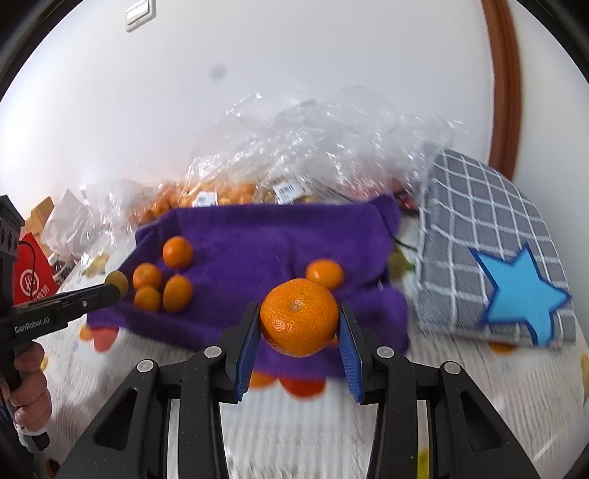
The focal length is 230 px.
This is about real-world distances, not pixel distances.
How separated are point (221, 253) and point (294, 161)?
191mm

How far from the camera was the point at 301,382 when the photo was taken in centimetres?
15.9

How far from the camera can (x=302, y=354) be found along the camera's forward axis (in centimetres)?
9.9

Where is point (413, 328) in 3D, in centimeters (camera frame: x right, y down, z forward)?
(11.0, 8.2, 18.1)

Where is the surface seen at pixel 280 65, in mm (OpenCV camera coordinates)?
(-28, -336, 350)

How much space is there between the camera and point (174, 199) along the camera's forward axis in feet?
1.427

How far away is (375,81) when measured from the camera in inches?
13.80

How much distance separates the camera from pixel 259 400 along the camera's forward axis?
5.82 inches

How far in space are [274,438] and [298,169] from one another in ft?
1.149

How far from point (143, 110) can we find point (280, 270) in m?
0.512

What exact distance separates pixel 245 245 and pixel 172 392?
0.252 meters

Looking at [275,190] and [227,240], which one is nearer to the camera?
[227,240]

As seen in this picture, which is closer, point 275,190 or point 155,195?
point 275,190

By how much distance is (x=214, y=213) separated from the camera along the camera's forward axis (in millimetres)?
342

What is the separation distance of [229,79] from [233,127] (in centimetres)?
11.4

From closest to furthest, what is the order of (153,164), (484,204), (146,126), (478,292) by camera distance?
(478,292) → (484,204) → (146,126) → (153,164)

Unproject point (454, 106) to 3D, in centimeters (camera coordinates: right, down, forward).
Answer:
(33.9, -29.1, 34.3)

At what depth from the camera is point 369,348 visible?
0.261ft

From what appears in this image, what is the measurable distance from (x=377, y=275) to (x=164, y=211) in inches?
16.64

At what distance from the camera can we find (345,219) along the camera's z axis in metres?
0.295

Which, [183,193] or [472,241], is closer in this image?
[472,241]

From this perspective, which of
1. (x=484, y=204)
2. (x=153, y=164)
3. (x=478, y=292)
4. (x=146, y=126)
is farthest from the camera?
(x=153, y=164)

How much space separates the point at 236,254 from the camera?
293 mm
